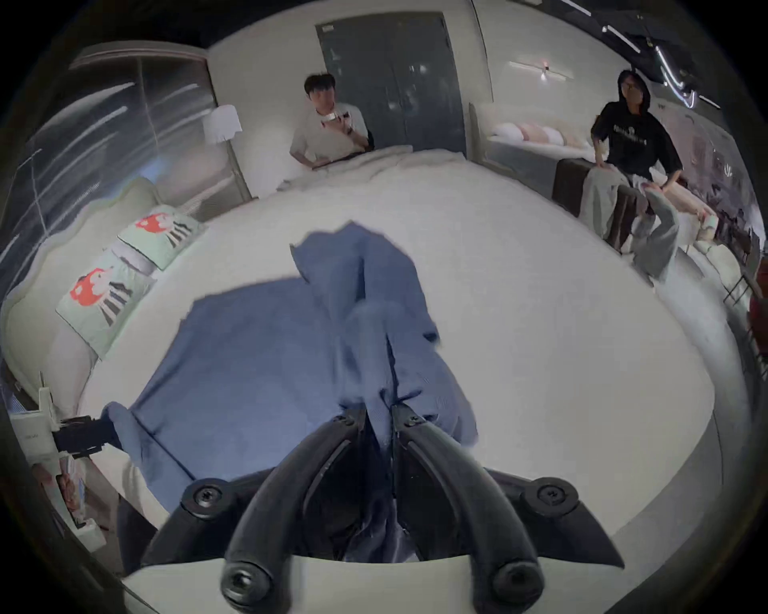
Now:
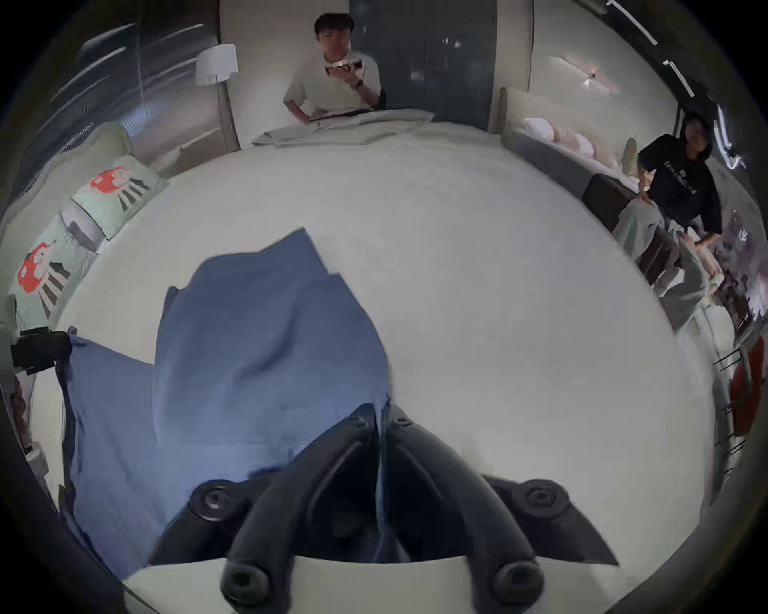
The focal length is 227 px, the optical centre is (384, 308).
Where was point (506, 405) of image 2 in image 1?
[456, 262]
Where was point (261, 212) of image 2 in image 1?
[319, 225]
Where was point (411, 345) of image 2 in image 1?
[412, 251]
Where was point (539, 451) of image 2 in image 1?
[476, 274]
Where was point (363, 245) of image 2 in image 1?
[384, 227]
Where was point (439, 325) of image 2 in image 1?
[422, 245]
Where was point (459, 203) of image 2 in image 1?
[430, 203]
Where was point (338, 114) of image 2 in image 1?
[338, 159]
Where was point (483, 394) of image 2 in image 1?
[445, 260]
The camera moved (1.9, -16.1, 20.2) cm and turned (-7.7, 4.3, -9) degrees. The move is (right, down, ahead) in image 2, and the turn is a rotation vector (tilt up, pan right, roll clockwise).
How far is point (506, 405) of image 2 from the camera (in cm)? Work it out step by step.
Match in image 1: (456, 262)
Lens distortion: too large to triangulate
Depth by eye ≈ 12.5 cm
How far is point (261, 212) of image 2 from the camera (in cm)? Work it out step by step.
Match in image 1: (319, 225)
Lens distortion: too large to triangulate
Depth by eye ≈ 28.2 cm
